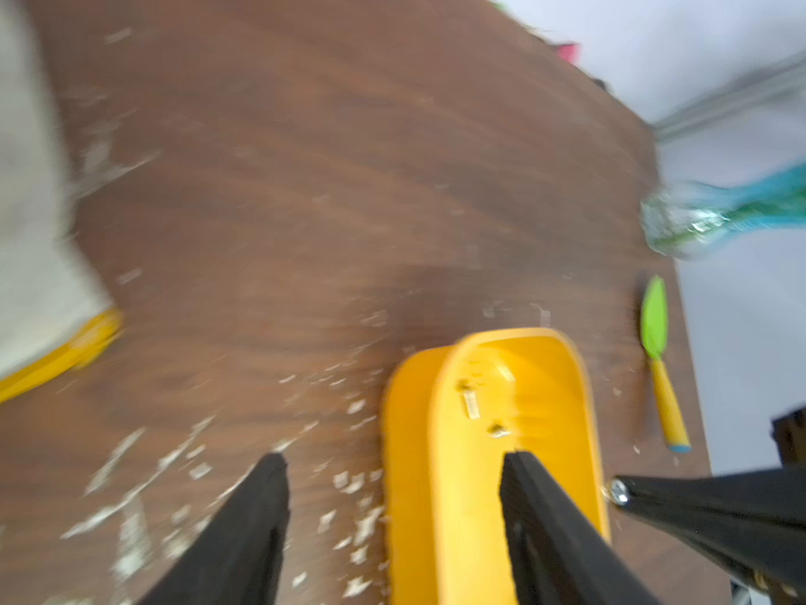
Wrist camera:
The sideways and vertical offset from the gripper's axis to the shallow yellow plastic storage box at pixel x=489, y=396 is 8.3 centimetres right and 16.3 centimetres down.
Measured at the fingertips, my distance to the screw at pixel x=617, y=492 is 14.8 centimetres.
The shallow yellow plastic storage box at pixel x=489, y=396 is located 25.6 centimetres from the end effector's fingertips.
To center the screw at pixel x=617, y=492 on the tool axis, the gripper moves 10.6 centimetres right and 8.9 centimetres down.
